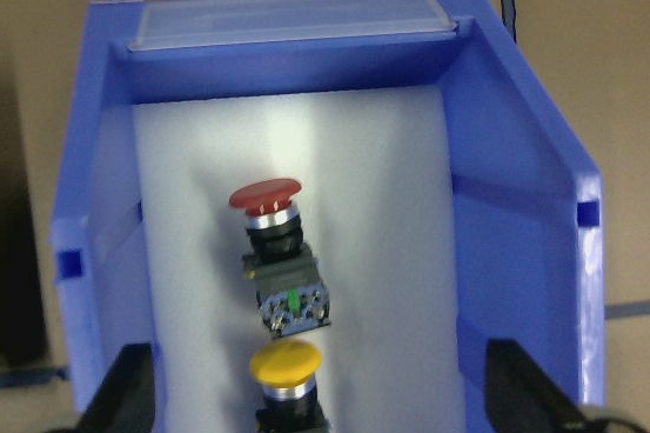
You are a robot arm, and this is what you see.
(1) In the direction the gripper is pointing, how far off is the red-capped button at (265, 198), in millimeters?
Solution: about 108 mm
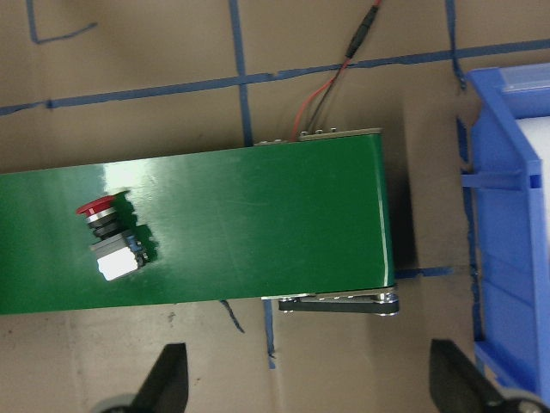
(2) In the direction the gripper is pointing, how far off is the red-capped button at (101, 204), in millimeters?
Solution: about 237 mm
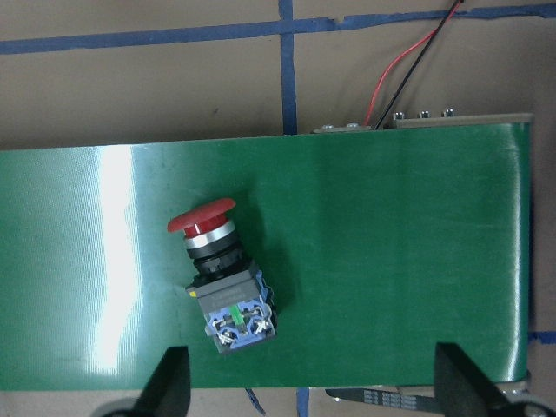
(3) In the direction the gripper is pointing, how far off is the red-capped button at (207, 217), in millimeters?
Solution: about 63 mm
